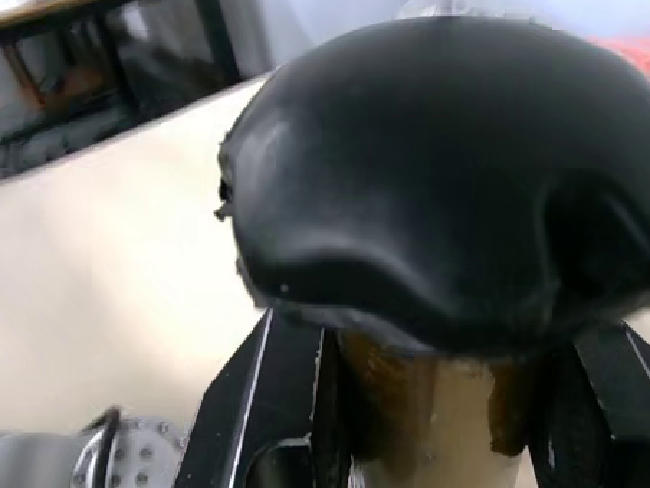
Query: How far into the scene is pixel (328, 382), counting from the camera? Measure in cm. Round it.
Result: 7 cm.
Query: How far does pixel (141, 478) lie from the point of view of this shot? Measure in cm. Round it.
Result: 27 cm.
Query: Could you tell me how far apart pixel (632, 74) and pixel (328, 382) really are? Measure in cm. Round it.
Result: 5 cm.
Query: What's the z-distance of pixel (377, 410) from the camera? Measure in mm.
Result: 68 mm.
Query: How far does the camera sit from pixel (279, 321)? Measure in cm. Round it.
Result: 7 cm.
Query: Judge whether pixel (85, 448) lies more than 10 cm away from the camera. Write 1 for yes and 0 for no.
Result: 1
